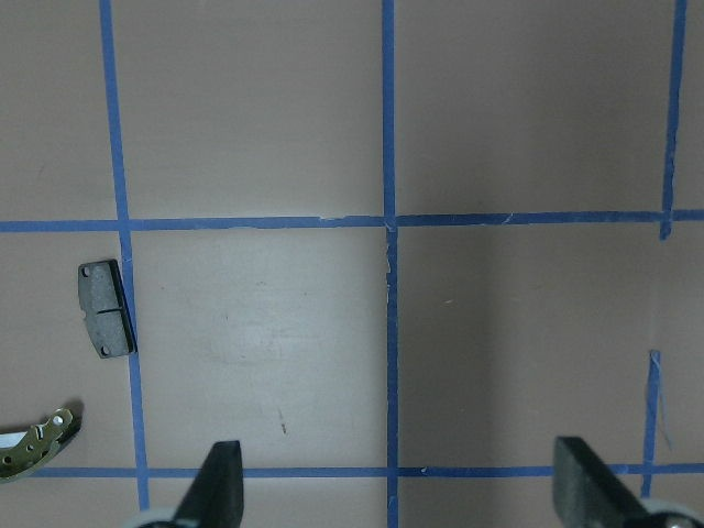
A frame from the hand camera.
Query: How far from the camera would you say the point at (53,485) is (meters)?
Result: 0.496 m.
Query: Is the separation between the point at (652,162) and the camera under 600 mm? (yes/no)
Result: Yes.
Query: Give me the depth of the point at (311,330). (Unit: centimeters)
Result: 46.9 cm.
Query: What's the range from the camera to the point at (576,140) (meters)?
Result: 0.441 m.
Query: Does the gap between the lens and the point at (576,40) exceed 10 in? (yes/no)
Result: Yes.
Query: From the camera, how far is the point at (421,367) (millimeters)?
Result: 472 mm.
